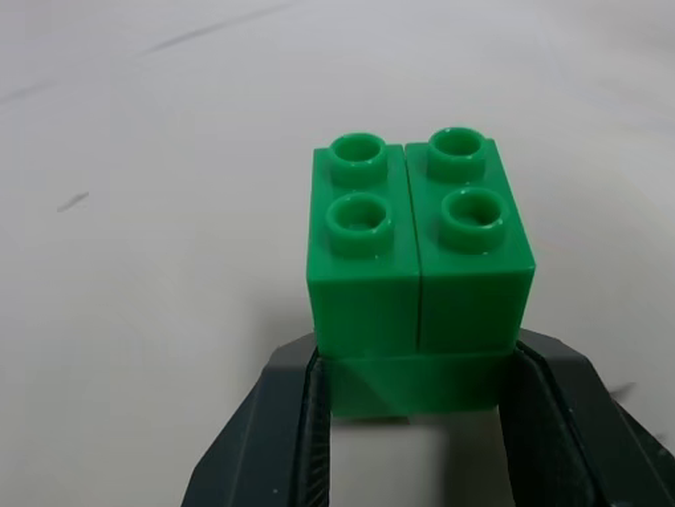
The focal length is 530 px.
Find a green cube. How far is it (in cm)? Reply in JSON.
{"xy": [362, 271], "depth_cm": 7.6}
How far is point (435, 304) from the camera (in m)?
0.079
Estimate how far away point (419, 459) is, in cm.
9.3
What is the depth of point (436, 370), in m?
0.092
